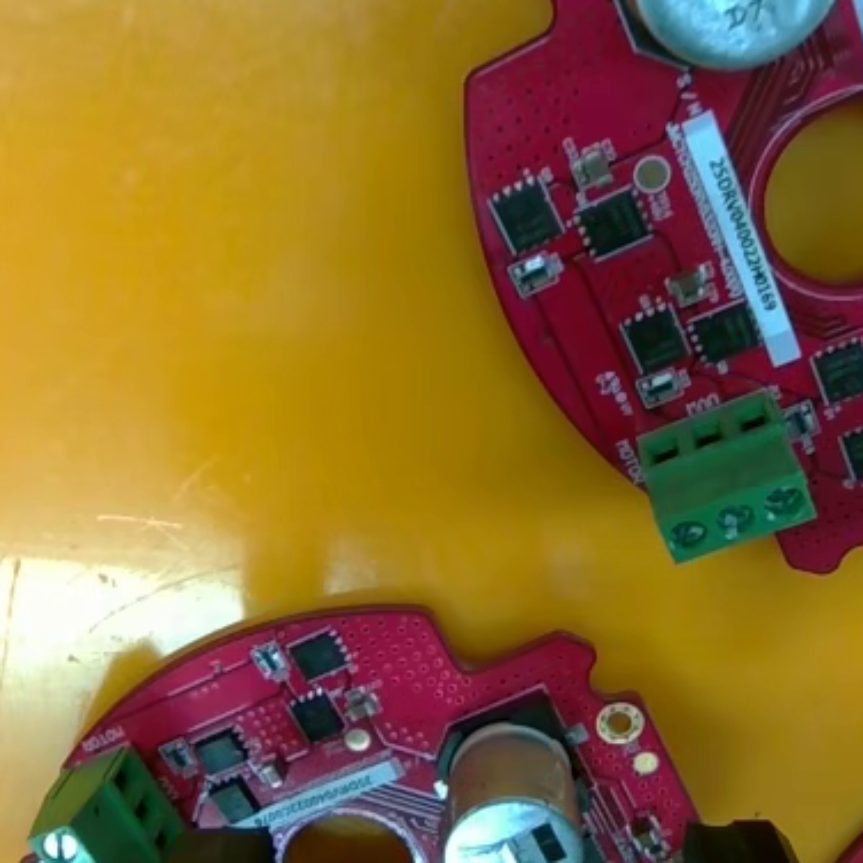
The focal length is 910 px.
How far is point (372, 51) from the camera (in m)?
0.086
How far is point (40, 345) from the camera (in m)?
0.096
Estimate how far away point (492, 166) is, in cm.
8.9
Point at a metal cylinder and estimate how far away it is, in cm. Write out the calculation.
Position in the image: (512, 820)
Edges: (448, 818), (579, 818)
Size in pixels = 579 − 448 = 131 px
Actual size ≈ 1.5 cm
Distance = focal length × actual size ÷ size in pixels = 910 × 1.5 ÷ 131 = 10.4 cm
